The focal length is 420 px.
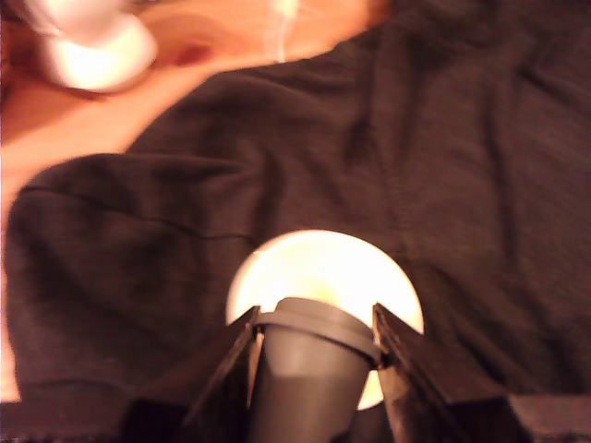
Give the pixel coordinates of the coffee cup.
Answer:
(322,259)

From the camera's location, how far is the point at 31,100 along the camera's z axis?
30.2 centimetres

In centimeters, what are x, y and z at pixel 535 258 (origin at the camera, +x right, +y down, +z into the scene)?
(15.7, 2.4, 27.5)

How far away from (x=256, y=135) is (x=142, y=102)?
0.293ft

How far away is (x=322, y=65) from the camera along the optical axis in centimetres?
32.5

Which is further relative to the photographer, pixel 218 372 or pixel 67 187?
pixel 67 187

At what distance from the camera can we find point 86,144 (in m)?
0.288

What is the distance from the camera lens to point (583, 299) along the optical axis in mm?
264

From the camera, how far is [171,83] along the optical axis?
1.044 feet

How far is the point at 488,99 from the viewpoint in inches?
12.72

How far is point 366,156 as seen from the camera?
0.302 metres

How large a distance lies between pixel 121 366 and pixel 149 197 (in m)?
0.090

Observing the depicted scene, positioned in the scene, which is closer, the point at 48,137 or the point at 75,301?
the point at 75,301

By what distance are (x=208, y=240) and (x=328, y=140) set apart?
0.115 m

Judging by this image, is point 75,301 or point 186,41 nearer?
point 75,301

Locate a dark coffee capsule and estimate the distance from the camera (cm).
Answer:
(307, 369), 9.8 cm

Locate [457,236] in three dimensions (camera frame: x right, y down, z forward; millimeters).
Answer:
(110, 10, 283)

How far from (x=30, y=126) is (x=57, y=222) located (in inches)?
4.95

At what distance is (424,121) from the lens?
1.031 feet
